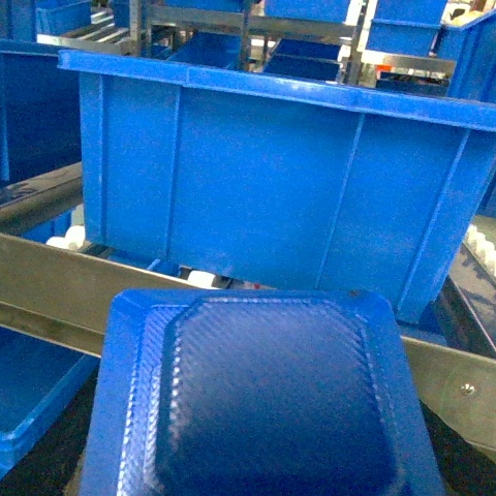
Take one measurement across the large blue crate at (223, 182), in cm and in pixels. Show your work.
Physical span ≈ 31.6 cm
Edges: (84, 164), (471, 215)
Span in the image = √((471 − 84)² + (215 − 164)²) = 390 px
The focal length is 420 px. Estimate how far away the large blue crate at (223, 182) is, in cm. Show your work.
Depth = focal length × physical span ÷ span in the image = 420 × 31.6 ÷ 390 = 34.0 cm
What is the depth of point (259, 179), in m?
0.336
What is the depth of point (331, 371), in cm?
6.7
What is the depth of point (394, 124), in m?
0.292
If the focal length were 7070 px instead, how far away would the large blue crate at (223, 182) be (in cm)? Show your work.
Depth = focal length × physical span ÷ span in the image = 7070 × 31.6 ÷ 390 = 572.9 cm
